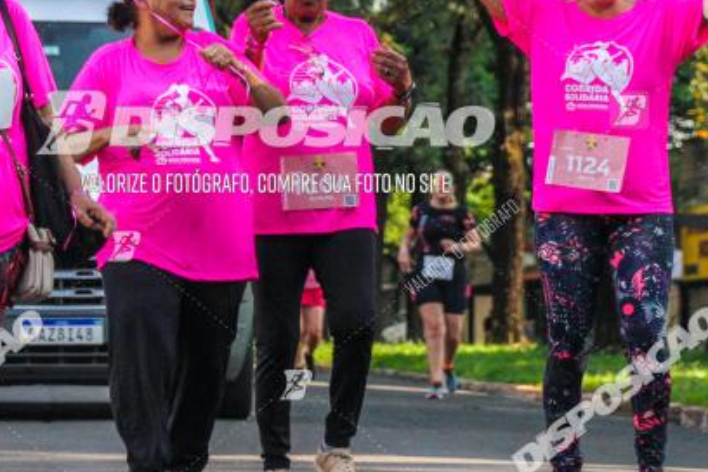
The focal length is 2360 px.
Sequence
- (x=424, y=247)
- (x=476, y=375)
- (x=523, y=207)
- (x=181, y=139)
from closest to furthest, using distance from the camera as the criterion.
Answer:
(x=181, y=139) < (x=424, y=247) < (x=476, y=375) < (x=523, y=207)

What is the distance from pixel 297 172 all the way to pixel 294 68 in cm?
40

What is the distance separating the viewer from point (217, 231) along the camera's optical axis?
867 cm

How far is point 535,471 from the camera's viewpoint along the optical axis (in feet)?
37.8

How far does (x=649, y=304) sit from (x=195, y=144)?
68.9 inches

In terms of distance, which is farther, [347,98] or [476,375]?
[476,375]

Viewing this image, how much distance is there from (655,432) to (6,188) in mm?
2563

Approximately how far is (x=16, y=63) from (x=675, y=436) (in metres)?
8.90

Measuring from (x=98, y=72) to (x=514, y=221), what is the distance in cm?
2831

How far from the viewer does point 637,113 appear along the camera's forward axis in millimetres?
8601

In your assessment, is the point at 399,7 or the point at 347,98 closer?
the point at 347,98

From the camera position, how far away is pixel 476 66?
2033 inches

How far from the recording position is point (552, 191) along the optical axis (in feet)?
28.7

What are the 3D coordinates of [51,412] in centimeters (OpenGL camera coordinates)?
(-215, -125, -1676)

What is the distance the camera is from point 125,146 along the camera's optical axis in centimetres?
849

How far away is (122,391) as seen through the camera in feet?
28.2

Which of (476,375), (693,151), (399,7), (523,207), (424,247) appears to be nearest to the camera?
(424,247)

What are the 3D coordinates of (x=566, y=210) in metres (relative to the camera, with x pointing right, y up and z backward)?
(0.78, 0.09, -8.74)

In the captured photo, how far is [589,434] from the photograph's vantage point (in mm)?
15587

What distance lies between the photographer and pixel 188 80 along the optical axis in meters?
8.58

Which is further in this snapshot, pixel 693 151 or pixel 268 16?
pixel 693 151

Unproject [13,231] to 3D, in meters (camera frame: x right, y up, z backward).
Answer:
(-1.18, 0.01, -8.14)

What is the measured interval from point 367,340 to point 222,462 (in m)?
2.84
